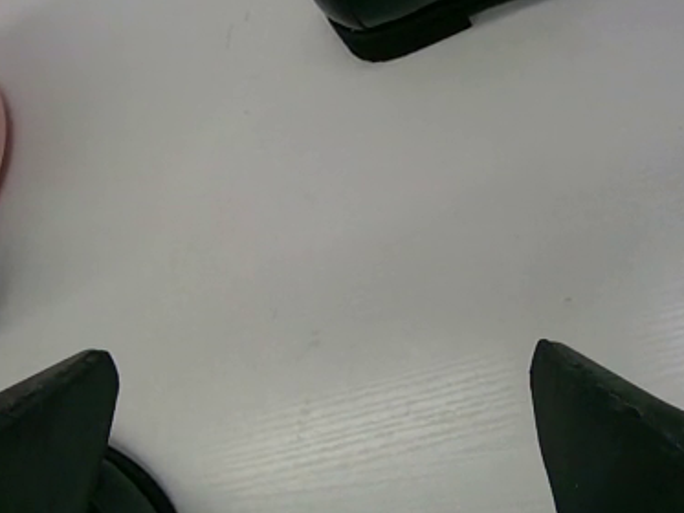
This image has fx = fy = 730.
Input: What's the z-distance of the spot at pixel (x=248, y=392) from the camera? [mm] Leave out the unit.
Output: 453
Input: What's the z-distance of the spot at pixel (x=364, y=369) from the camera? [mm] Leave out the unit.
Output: 424
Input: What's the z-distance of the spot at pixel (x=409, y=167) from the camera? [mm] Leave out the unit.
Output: 443
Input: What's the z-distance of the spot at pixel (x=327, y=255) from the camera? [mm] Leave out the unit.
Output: 452
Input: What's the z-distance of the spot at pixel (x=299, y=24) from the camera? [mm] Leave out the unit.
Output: 506
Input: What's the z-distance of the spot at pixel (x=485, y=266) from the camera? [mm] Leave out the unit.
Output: 408
